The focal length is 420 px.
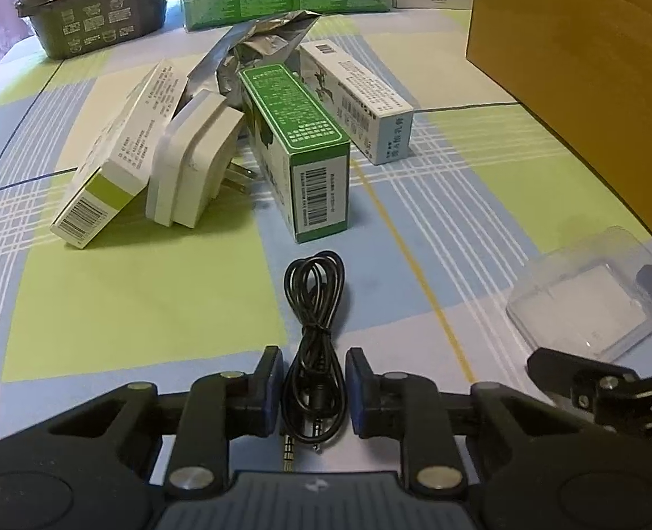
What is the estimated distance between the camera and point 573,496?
0.05 meters

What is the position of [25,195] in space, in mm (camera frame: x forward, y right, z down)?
(253, -222, -50)

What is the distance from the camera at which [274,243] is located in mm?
224

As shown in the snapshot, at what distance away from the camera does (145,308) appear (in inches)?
7.66

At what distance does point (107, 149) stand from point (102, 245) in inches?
2.36

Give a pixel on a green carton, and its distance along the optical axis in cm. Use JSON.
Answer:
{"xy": [295, 147], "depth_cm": 18.6}

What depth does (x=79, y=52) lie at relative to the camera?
0.42 m

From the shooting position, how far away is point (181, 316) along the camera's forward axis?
0.19 meters

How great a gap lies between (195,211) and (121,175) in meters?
0.04

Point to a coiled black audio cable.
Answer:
[315,323]

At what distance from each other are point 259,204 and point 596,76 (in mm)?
253

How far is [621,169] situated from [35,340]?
381 millimetres

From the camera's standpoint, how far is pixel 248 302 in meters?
0.20

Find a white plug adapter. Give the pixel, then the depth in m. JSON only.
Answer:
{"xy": [188, 159], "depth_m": 0.192}

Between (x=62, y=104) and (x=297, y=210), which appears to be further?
(x=62, y=104)

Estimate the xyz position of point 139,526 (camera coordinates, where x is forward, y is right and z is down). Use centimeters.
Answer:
(4.7, -2.6, 3.7)

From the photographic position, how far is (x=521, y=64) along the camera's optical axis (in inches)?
12.35

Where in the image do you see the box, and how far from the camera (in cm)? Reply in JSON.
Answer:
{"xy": [590, 301], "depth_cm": 19.7}

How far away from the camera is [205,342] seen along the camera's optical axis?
0.18 metres

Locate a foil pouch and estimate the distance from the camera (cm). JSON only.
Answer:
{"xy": [257, 45], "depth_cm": 30.1}

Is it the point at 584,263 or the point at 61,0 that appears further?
the point at 61,0

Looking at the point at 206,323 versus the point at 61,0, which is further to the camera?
the point at 61,0
